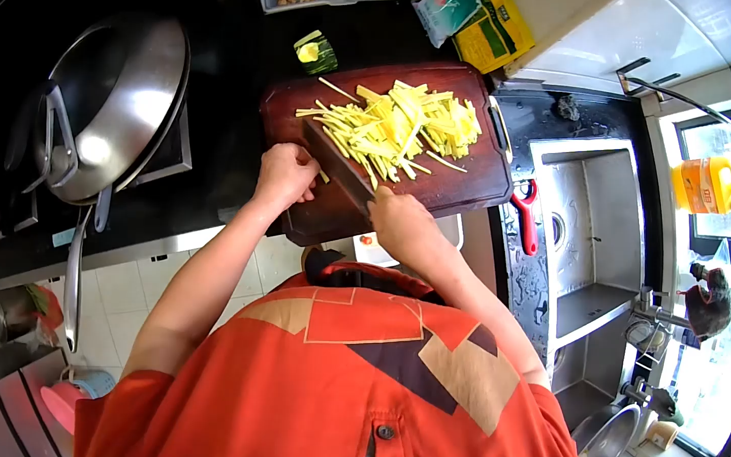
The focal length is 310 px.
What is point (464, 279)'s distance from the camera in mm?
331

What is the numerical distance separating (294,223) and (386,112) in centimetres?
21.8

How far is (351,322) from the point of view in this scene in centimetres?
24.8

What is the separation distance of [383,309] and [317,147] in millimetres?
292

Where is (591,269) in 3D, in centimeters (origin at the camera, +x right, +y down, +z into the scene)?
(72.5, 11.7, 79.7)

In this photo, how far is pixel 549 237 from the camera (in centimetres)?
78.9

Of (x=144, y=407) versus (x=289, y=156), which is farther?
(x=289, y=156)

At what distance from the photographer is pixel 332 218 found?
1.516ft

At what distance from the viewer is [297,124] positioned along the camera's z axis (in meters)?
0.46

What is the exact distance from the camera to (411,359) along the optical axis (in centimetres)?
23.5

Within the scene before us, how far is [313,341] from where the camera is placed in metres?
0.23

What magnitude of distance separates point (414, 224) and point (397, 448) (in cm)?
23.0

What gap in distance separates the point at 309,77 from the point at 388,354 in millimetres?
425

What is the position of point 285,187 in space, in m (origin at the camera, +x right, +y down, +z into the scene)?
(-0.099, -0.052, 0.380)

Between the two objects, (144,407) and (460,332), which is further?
(460,332)

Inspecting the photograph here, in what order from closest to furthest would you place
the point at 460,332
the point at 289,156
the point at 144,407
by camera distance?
the point at 144,407, the point at 460,332, the point at 289,156

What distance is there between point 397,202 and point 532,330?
426 mm

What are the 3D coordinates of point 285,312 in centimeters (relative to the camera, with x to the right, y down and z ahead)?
(-6.5, 6.9, 24.3)

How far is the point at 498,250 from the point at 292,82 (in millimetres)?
469

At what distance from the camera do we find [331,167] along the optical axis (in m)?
0.47

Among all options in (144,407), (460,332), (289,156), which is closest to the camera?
(144,407)

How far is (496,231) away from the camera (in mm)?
547
